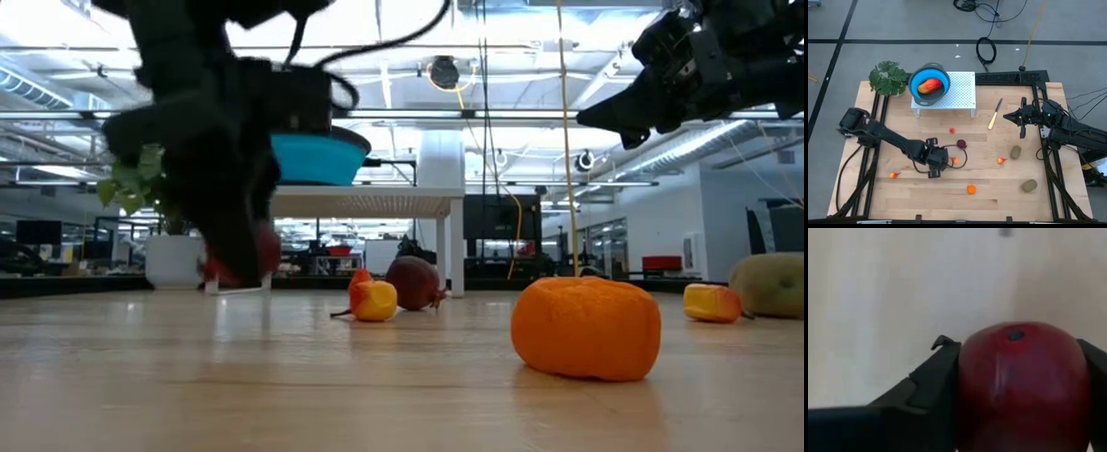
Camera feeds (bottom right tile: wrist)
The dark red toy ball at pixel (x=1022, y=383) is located 3.4 cm from the end effector's fingertips.
